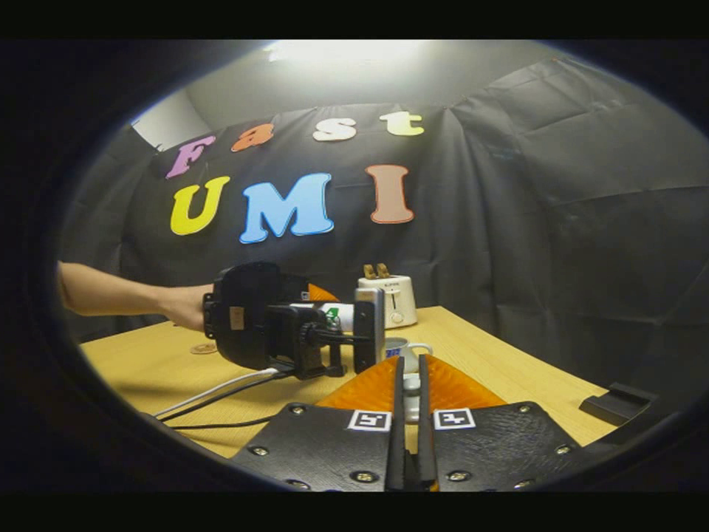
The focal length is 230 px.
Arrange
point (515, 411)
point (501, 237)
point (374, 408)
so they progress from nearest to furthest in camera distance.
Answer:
point (515, 411) < point (374, 408) < point (501, 237)

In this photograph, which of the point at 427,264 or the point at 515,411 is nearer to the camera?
the point at 515,411

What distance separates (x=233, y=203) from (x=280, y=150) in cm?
32.4

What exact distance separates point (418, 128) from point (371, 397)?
106.7 cm

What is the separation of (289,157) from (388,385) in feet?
3.17

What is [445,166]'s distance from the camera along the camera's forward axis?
755 millimetres

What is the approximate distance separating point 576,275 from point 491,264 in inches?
13.32

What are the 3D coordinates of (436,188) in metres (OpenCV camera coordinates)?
(0.299, -0.347, 0.767)

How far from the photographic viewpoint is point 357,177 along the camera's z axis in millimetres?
778

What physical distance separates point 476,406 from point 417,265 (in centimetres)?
73.3

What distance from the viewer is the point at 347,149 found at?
78.4cm

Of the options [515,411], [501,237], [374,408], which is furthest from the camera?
[501,237]

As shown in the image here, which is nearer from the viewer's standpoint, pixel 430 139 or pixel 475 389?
pixel 475 389

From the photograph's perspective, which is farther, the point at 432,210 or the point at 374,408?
the point at 432,210

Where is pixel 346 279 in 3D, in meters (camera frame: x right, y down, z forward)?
(-0.030, 0.052, 0.766)

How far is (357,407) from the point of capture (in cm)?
7.6

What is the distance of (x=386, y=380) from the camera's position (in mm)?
100

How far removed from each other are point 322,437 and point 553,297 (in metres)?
0.74

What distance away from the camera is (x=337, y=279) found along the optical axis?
2.513ft

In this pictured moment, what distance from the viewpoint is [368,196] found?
775 millimetres

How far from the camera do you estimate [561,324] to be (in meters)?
0.42

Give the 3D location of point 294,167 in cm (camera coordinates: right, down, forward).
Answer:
(-26.4, -45.5, 79.4)

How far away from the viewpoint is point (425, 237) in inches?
30.55
